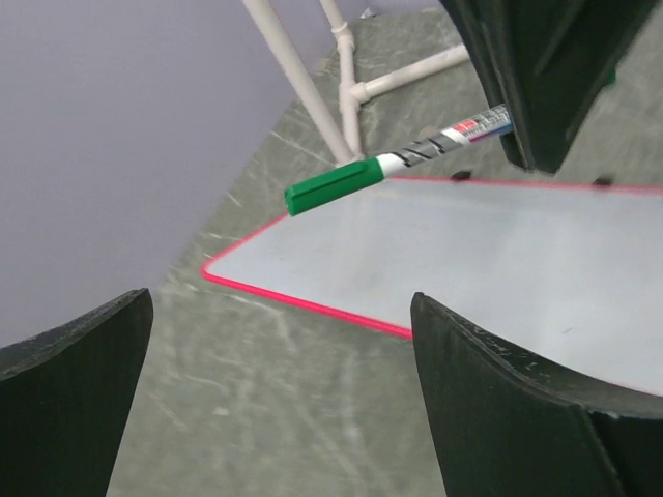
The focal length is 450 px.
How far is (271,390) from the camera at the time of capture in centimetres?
55.0

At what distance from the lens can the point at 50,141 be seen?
58.1cm

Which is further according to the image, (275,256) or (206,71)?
(206,71)

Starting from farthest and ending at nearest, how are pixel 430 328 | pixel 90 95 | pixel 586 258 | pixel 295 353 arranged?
pixel 90 95, pixel 295 353, pixel 586 258, pixel 430 328

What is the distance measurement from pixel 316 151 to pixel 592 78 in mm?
613

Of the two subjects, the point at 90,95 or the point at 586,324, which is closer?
the point at 586,324

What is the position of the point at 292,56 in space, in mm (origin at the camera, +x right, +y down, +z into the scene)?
(-45, -217, 503)

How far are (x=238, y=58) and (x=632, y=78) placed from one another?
0.582m

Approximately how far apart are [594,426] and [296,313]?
549 mm

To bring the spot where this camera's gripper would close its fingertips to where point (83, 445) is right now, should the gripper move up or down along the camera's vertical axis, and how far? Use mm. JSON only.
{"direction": "down", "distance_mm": 27}

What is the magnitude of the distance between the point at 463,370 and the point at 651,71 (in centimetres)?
63.3

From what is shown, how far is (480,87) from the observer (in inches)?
26.73

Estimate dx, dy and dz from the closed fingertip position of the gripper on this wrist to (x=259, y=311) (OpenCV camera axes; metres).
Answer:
(-0.086, 0.070, 0.479)

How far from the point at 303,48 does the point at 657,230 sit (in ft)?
2.297

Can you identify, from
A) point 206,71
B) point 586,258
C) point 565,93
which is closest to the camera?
point 565,93

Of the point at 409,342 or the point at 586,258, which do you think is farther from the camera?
the point at 409,342

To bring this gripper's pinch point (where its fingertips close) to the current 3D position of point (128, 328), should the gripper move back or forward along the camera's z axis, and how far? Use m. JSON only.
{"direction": "back", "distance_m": 0.023}

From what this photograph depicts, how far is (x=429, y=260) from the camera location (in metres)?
0.398

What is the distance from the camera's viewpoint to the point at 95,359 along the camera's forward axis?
104 mm

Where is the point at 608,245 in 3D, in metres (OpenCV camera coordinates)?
(0.224, -0.002, 0.377)

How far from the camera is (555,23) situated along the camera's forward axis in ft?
0.554

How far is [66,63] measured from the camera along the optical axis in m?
0.574

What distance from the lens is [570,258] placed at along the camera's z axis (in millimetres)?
368

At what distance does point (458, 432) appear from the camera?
10.7 centimetres

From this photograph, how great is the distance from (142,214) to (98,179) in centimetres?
9.0

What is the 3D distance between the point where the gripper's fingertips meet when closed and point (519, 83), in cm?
12.2

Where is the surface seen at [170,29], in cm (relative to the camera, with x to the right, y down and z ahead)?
(-24.9, -33.8, 67.1)
